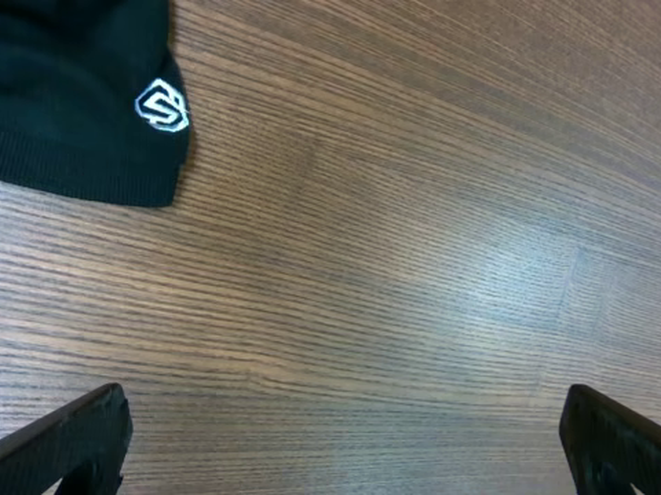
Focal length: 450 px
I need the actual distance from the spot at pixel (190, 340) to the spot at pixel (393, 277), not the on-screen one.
Approx. 3 inches.

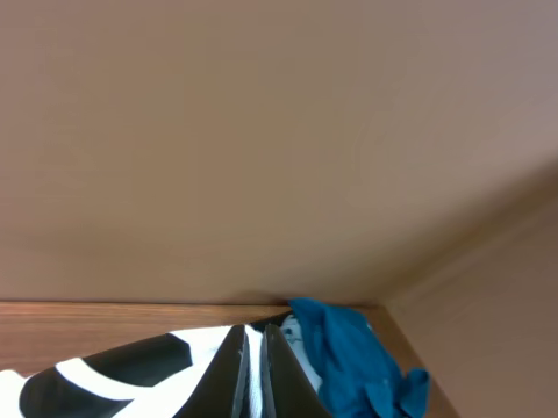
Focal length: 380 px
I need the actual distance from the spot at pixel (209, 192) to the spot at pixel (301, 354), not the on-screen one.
Approx. 12 inches.

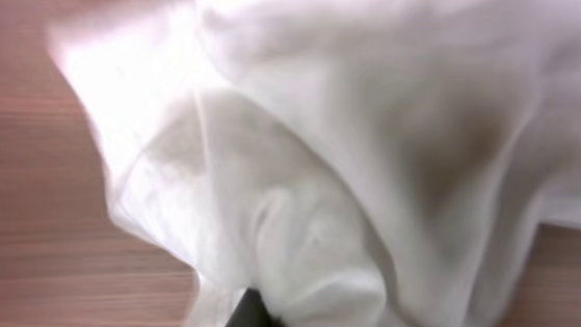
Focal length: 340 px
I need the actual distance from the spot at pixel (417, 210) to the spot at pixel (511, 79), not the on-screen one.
Approx. 3 inches.

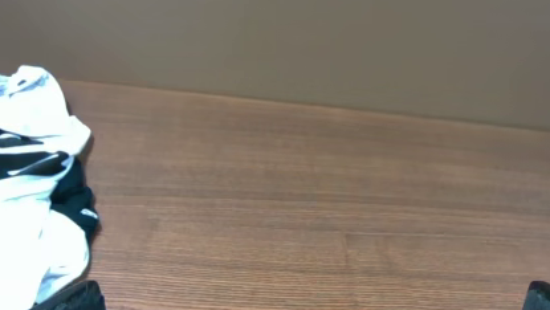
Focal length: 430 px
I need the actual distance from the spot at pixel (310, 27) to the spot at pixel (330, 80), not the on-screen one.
Approx. 3 inches.

